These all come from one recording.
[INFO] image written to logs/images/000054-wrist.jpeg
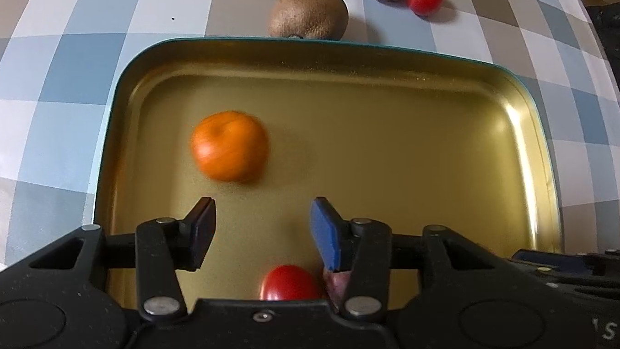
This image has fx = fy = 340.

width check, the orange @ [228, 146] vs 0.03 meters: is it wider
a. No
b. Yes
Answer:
b
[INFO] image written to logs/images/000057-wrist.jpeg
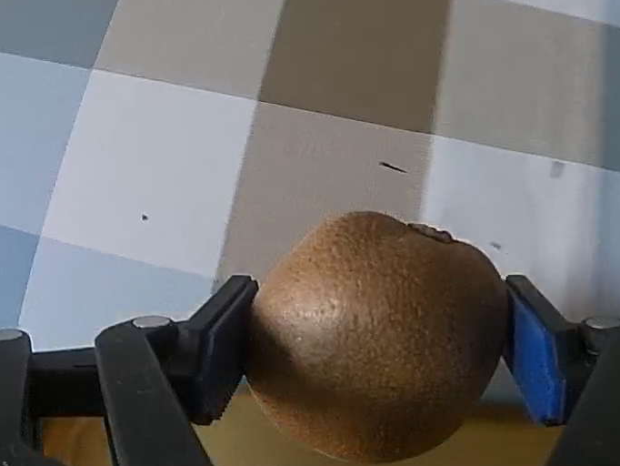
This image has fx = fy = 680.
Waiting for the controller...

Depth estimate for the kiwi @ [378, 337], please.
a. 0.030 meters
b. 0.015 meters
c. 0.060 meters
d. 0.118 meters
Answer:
d
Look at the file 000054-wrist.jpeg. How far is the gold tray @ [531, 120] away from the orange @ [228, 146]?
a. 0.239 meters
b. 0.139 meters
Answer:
a
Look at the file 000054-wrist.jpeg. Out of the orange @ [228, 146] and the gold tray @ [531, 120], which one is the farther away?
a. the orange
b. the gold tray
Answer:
b
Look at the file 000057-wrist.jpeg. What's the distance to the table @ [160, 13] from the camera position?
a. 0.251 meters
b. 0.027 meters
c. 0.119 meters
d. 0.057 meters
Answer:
a
